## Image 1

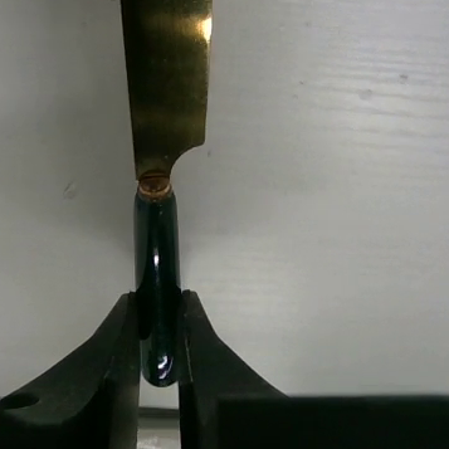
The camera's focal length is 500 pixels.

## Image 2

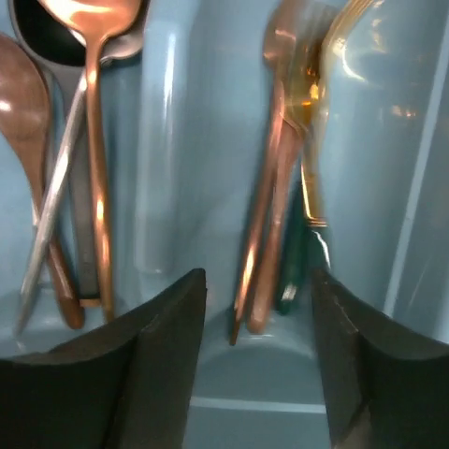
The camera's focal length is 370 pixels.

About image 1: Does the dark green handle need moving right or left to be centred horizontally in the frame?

Right

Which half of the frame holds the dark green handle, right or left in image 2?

Right

